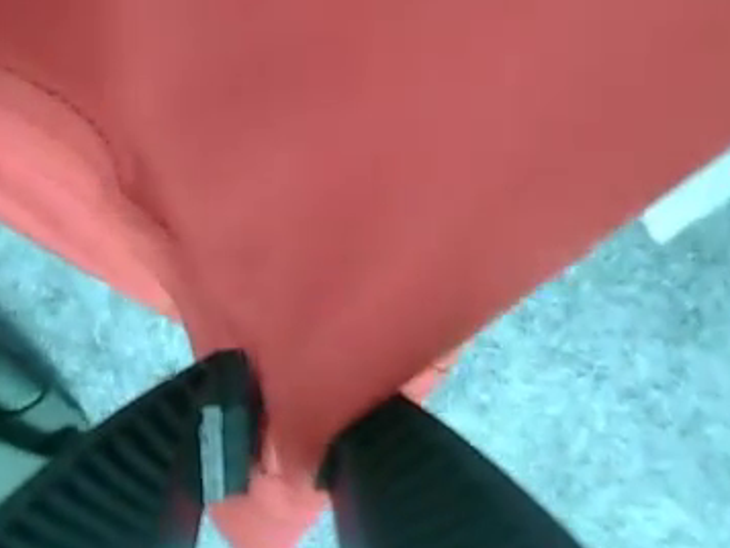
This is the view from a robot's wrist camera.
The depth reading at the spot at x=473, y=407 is 7.5in.
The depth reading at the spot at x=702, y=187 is 6.9in.
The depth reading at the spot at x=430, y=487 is 4.1in.
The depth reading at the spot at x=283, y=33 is 5.2in.
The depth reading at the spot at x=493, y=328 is 7.2in.
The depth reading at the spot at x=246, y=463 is 4.8in.
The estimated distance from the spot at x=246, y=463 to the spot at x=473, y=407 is 3.1in.
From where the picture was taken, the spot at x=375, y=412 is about 4.9in away.
